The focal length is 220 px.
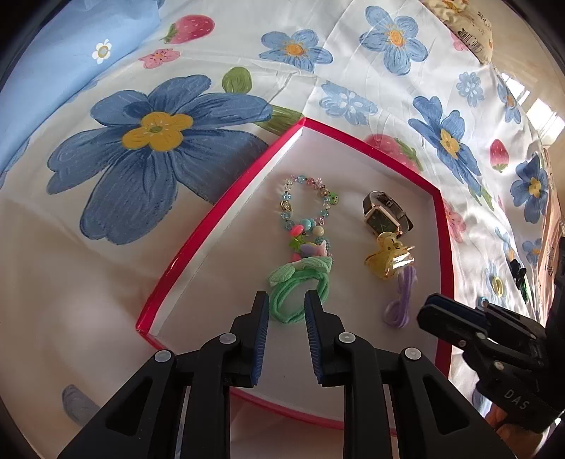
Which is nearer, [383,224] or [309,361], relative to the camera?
[309,361]

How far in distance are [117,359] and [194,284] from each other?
7.7 cm

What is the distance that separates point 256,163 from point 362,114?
0.268m

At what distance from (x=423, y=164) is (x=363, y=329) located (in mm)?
305

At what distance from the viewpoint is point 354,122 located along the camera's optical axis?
317 mm

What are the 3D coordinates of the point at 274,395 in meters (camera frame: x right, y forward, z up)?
(-0.008, 0.113, -0.097)

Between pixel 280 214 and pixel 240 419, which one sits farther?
pixel 280 214

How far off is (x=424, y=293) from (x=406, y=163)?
0.693 feet

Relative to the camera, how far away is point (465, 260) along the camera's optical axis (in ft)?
0.754

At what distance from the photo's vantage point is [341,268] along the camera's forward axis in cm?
17.5

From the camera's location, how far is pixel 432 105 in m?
0.370

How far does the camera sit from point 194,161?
183mm

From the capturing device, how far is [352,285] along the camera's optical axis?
0.169 metres

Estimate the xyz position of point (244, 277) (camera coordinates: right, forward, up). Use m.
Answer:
(-0.030, 0.152, -0.025)

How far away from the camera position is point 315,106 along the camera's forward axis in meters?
0.303

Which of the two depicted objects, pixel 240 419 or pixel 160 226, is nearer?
pixel 240 419

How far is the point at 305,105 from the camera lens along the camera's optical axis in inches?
11.57
